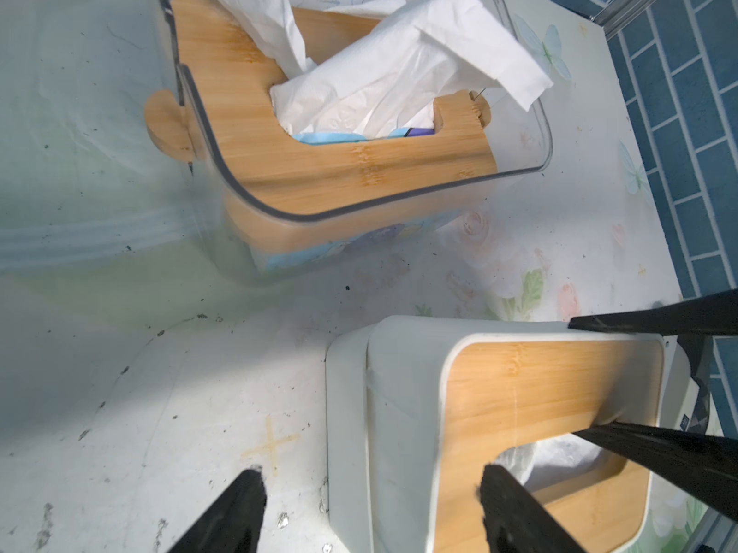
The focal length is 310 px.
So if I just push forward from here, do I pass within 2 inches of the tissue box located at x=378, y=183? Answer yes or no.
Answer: no
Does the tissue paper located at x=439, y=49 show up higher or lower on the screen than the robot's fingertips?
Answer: higher
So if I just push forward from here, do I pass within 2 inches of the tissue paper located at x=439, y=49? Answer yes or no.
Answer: no
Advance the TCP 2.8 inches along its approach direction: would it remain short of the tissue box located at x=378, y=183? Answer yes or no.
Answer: yes
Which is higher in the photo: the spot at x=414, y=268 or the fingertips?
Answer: the spot at x=414, y=268
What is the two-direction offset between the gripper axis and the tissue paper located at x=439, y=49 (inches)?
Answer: right: 1.0 inches / up: 4.5 inches
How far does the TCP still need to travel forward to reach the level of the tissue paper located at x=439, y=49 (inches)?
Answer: 3.3 inches
